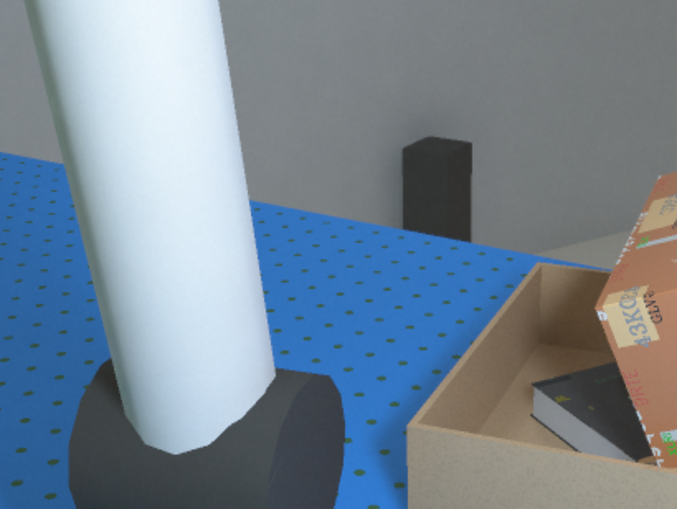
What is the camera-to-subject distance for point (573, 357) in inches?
37.54

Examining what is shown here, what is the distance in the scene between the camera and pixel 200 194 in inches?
20.79

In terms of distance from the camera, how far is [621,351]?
25.72 inches

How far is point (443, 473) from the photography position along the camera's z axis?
71.0 cm

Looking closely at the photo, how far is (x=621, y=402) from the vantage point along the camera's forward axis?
0.820 m

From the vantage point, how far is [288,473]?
59.5 centimetres

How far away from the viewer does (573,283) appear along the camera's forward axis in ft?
3.119

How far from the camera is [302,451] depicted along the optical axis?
24.06 inches

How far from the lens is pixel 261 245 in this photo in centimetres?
124.4
